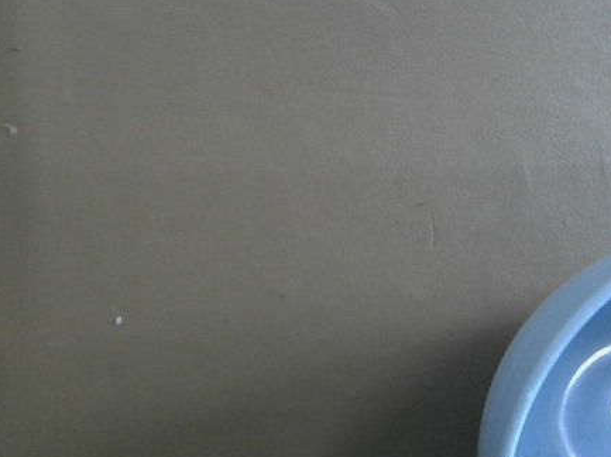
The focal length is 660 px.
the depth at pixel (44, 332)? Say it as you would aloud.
One hundred ninety-four millimetres
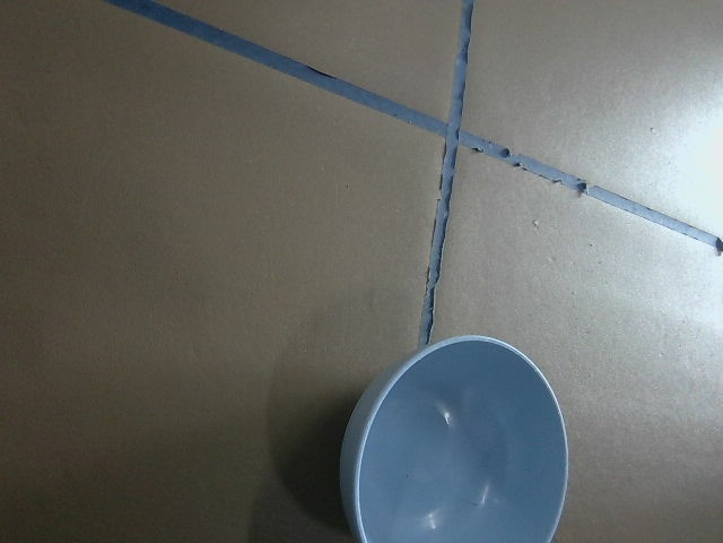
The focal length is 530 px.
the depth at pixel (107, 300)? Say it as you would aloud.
Two hundred forty-six millimetres
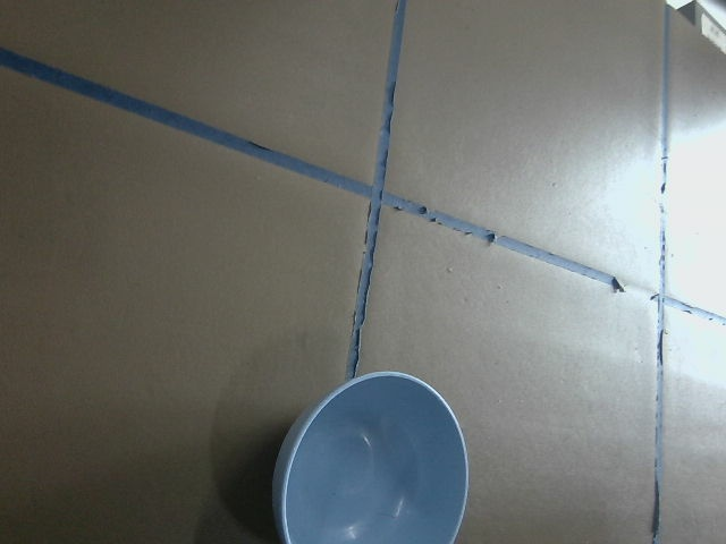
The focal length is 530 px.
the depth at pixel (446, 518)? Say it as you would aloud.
Three hundred forty-eight millimetres
